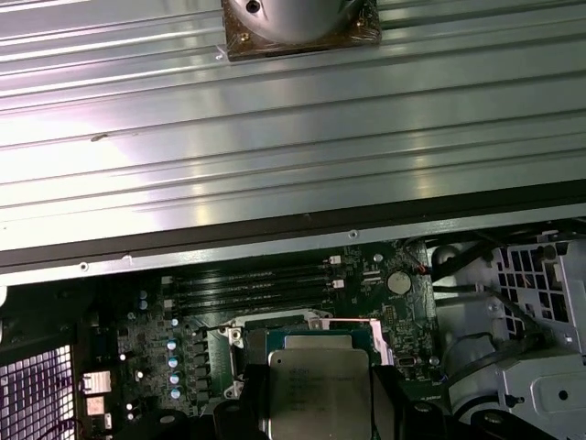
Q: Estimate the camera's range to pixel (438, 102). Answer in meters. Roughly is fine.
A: 0.37 meters.
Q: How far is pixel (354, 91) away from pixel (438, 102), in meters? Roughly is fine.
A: 0.09 meters.
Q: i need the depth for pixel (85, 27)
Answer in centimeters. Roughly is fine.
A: 39 centimeters.
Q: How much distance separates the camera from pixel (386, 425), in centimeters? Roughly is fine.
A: 12 centimeters.
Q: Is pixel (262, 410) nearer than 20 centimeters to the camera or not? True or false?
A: True.
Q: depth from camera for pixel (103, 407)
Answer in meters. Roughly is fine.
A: 0.29 meters.
